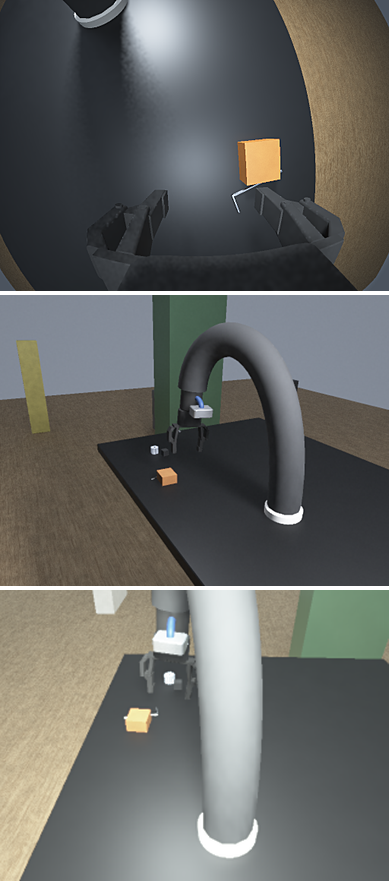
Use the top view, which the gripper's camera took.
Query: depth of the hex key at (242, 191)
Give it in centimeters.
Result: I'd say 19.9 cm.
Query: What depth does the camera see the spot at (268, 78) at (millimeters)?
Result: Approximately 194 mm.
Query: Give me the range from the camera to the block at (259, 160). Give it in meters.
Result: The depth is 0.174 m.
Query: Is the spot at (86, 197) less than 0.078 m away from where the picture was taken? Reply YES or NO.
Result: NO
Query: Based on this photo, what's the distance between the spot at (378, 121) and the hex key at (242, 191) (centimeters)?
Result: approx 225.7 cm
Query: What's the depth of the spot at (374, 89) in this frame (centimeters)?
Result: 102.5 cm from the camera.
